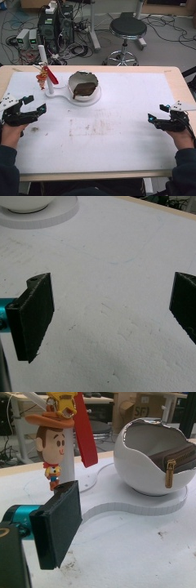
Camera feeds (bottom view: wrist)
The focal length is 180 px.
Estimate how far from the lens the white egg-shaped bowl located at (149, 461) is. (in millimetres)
219
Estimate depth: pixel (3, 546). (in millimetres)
59
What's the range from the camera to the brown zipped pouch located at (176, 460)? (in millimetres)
224
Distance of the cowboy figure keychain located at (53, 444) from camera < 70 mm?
no
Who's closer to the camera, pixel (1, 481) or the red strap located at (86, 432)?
red strap located at (86, 432)
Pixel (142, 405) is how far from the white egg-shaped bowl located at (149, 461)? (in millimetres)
2450
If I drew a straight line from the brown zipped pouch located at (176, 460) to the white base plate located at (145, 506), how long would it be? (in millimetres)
77
